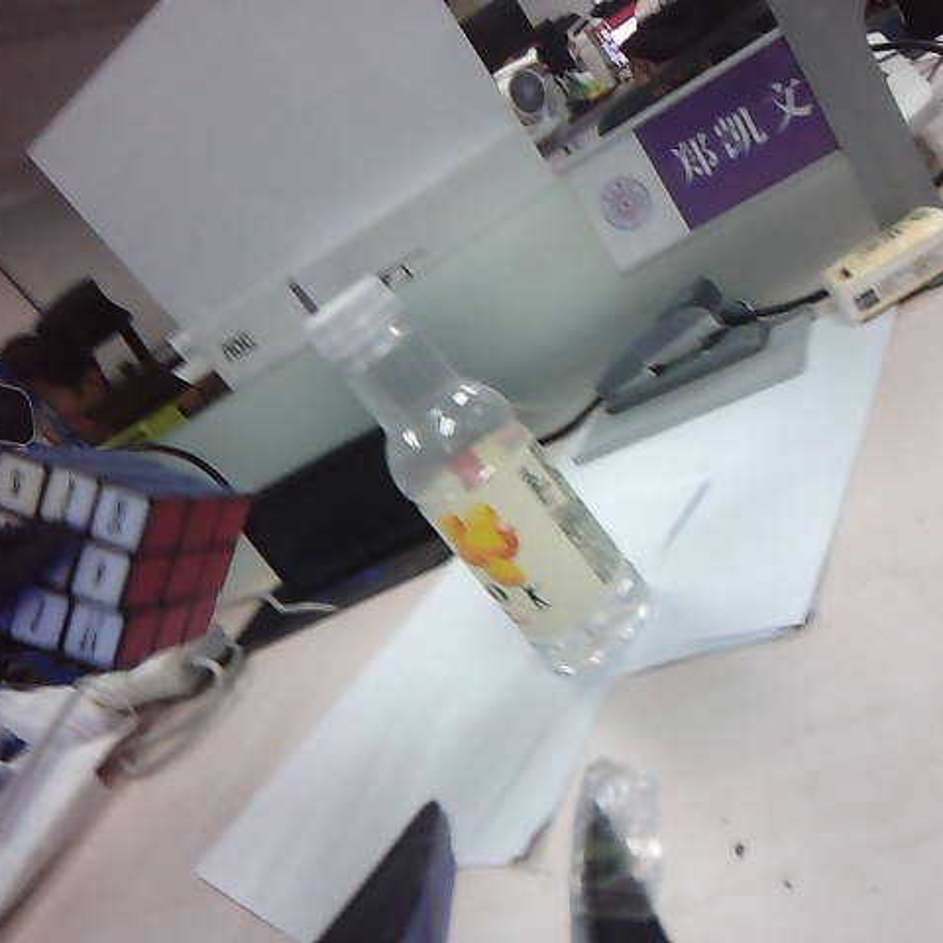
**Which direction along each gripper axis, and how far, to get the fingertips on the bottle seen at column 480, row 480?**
Shift 4.7 centimetres left, 12.7 centimetres down and 26.7 centimetres forward.

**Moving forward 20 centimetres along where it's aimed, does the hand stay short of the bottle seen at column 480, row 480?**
yes

